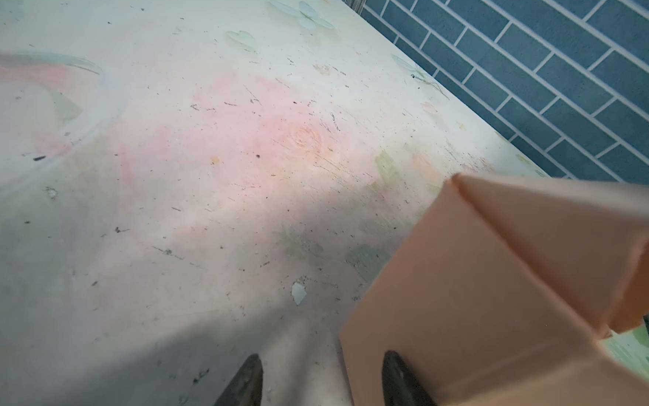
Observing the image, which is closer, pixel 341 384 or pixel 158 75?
pixel 341 384

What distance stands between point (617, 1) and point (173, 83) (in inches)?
25.70

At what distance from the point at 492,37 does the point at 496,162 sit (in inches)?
11.09

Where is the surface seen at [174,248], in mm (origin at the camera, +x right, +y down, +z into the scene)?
(-83, 24, 134)

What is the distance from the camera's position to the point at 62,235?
0.385 feet

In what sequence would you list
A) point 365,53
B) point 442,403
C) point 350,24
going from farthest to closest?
point 350,24, point 365,53, point 442,403

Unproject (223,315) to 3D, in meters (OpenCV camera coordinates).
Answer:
(-0.052, 0.054, 0.124)

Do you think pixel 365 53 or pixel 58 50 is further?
pixel 365 53

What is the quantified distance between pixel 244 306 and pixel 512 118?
0.653 meters

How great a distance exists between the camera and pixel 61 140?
145 mm

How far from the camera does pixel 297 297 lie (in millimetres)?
145

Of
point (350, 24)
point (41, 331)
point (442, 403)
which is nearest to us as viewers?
point (442, 403)

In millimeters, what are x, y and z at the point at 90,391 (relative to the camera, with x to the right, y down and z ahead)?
(-91, 68, 90)

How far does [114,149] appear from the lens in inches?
6.10

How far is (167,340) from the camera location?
4.29 inches

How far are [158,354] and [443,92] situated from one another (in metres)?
0.580

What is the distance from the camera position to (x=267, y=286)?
141 millimetres

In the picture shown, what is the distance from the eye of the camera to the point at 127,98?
0.183m

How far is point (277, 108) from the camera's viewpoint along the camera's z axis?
250 mm

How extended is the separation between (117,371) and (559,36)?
71.3 cm

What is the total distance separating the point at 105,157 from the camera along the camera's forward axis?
14.9 centimetres

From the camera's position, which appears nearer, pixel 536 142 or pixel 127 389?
pixel 127 389

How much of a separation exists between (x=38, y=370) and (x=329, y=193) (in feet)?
0.580
